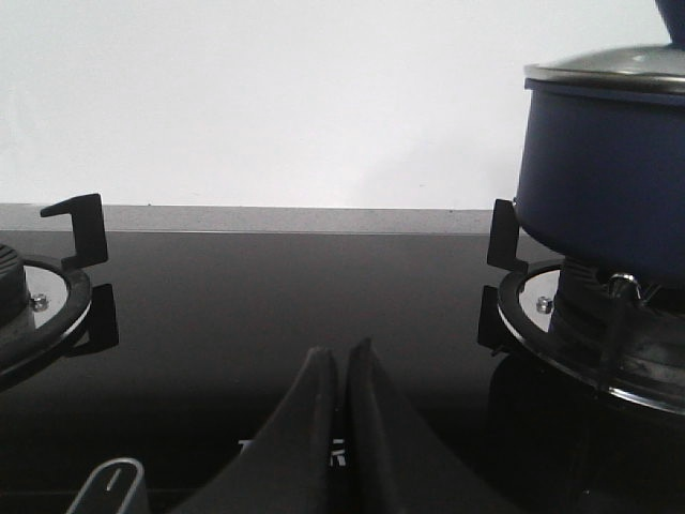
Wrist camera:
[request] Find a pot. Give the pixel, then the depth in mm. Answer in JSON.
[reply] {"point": [604, 177], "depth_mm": 251}
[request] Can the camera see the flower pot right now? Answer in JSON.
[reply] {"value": false}
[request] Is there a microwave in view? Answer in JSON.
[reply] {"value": false}
